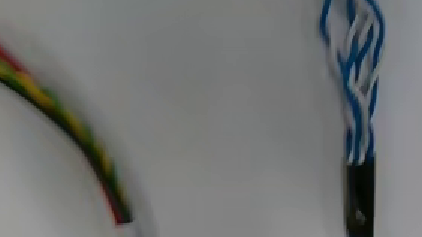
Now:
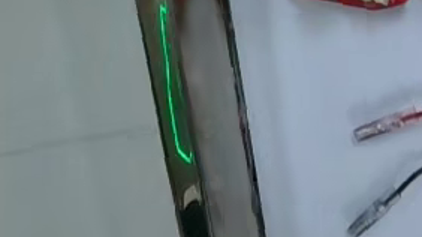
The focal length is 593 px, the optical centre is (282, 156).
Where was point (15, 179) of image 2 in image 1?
out of view
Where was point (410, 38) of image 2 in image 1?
out of view
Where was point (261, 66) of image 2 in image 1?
out of view
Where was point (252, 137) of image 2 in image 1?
out of view
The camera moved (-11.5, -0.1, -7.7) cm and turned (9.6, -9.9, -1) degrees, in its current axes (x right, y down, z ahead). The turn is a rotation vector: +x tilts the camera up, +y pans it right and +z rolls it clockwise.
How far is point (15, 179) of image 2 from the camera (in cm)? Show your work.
In image 1: out of view, so can't triangulate
Depth ≈ 23.7 cm
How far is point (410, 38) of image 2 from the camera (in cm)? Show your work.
In image 1: out of view, so can't triangulate
Depth ≈ 19.7 cm
